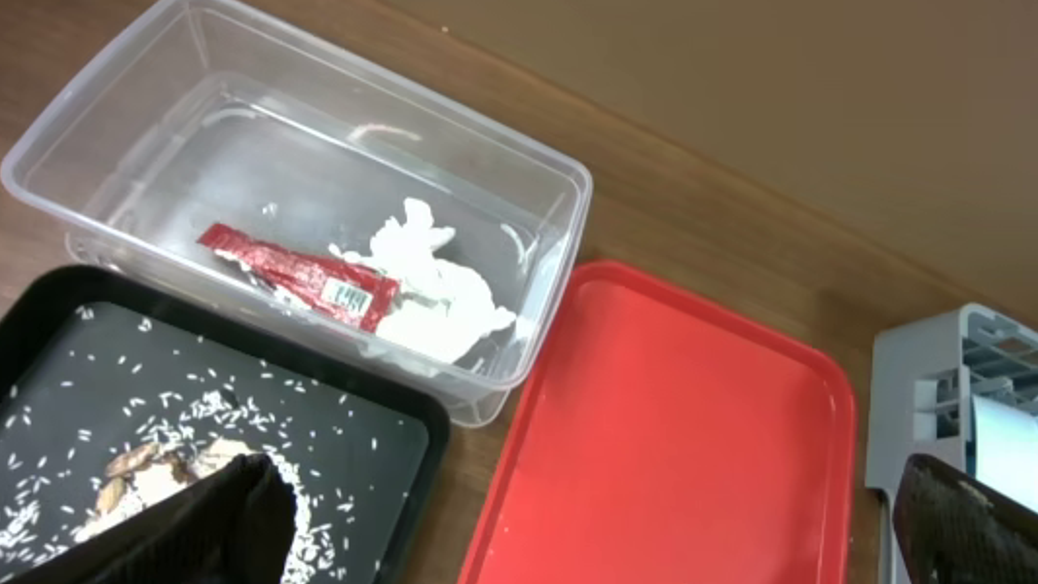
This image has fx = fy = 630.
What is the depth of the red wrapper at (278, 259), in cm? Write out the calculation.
Physical span ≈ 13.6 cm
Edge pixels: (208, 228), (385, 308)
Span in pixels = √((385 - 208)² + (308 - 228)²) = 194 px
Depth = focal length × physical span / span in pixels = 630 × 13.6 / 194 = 44.2 cm
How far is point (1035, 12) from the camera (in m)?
0.462
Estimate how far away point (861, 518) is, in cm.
55.3
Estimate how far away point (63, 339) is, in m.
0.404
